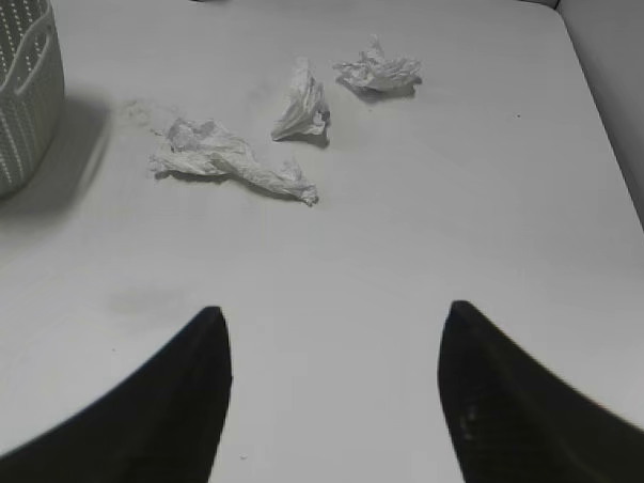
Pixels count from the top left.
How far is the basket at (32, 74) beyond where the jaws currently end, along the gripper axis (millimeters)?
~267 millimeters.

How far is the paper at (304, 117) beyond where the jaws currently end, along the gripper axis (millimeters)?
~342 millimeters.

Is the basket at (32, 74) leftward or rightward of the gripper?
Left.

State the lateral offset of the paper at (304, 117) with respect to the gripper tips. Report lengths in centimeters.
2.2 centimeters left.

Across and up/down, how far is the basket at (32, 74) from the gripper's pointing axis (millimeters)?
197 millimeters left / 27 millimeters up.

